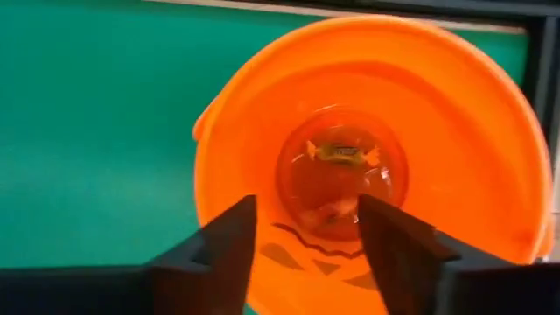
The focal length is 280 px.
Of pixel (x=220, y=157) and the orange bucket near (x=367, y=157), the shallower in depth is pixel (x=220, y=157).
